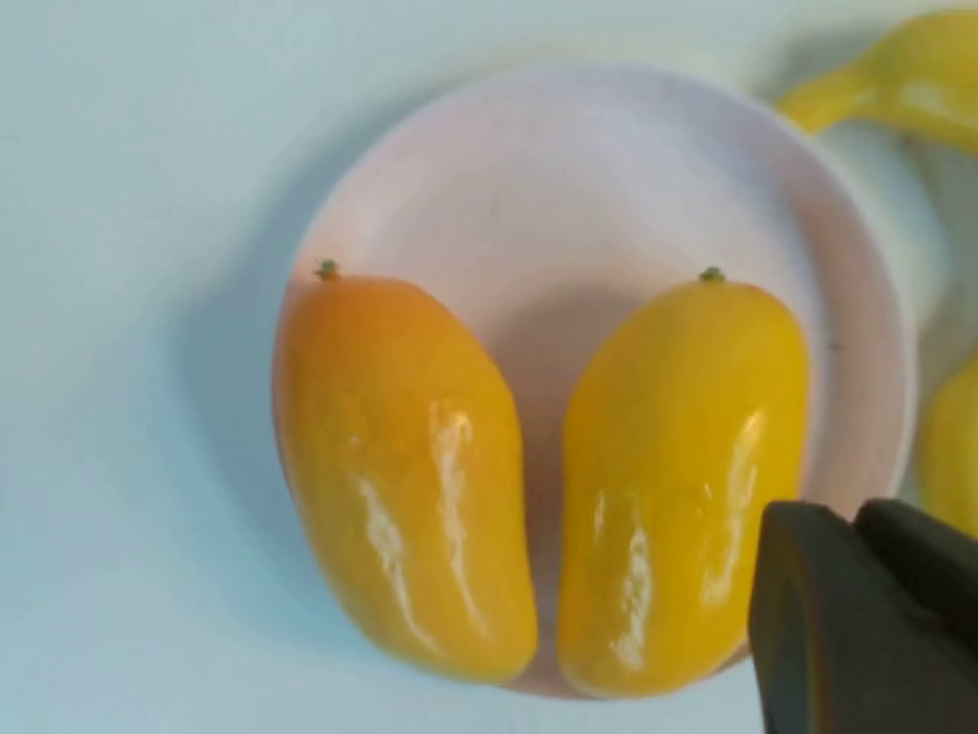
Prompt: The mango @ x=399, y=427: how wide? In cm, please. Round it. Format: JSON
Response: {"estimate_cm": 6}

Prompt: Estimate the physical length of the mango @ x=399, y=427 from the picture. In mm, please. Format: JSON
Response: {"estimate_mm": 109}

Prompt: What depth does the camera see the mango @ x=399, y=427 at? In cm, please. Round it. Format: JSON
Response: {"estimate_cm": 24}

